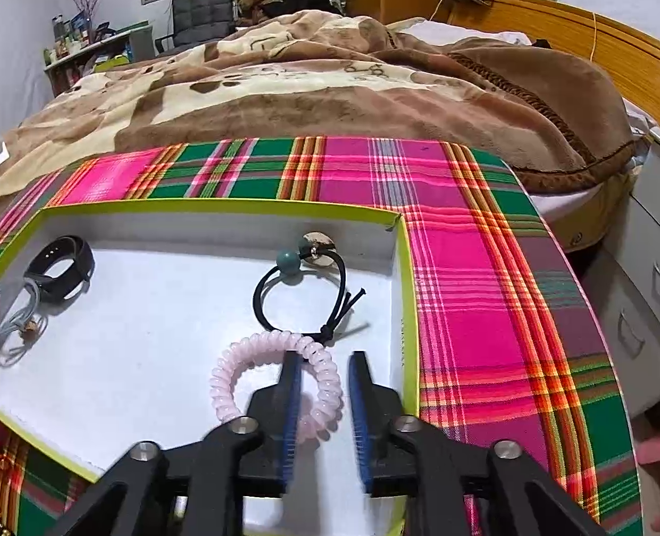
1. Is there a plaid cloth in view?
Yes, a brightly coloured plaid cloth covers the table.
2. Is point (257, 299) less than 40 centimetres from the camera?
Yes
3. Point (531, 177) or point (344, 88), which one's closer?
Point (531, 177)
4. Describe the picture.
A two-fingered black gripper is over a white box with green edges holding a pink coiled band, a black cord bracelet and other bands, on a plaid cloth with a bed behind it.
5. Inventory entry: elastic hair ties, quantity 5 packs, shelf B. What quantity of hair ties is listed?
The entry lists 5 packs of hair ties.
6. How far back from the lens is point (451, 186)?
24.9 centimetres
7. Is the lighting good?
Yes, the scene is brightly lit and the objects are easy to see.
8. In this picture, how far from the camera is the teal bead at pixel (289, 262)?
17.3 centimetres
